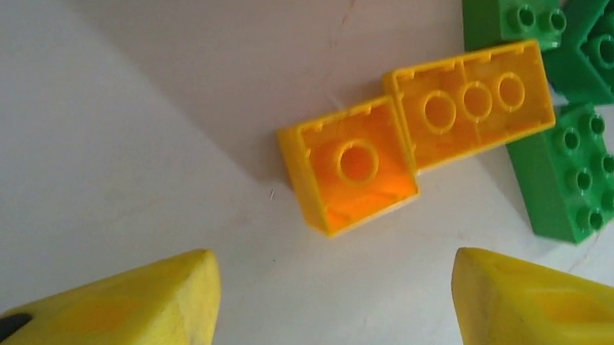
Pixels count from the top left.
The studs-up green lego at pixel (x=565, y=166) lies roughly 105 millimeters from the fingertips.
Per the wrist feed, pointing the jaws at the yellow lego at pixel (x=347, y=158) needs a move up.
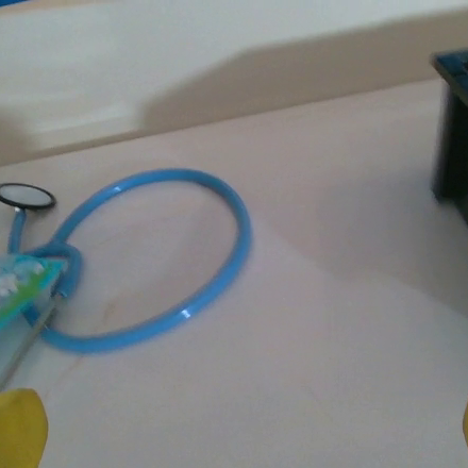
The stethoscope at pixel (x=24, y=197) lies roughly 315 millimeters from the fingertips.
